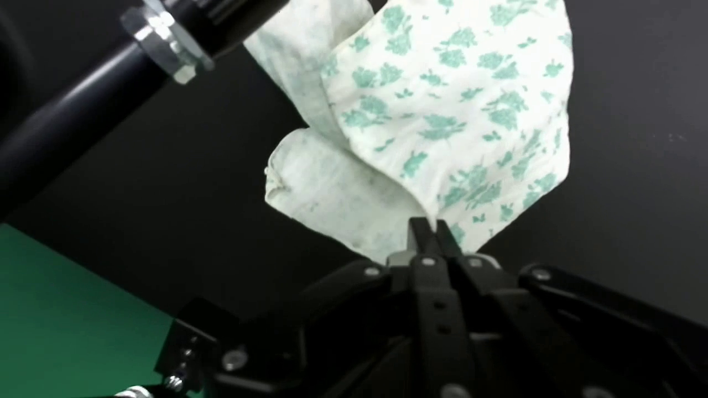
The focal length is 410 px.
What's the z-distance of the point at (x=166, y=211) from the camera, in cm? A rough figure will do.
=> 34 cm
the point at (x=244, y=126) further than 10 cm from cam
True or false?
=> true
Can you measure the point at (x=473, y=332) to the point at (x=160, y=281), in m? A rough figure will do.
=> 0.33 m
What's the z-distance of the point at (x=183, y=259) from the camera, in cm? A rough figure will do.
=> 35 cm
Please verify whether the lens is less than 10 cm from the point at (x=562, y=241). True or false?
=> false
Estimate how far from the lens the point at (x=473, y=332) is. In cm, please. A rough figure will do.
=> 11 cm
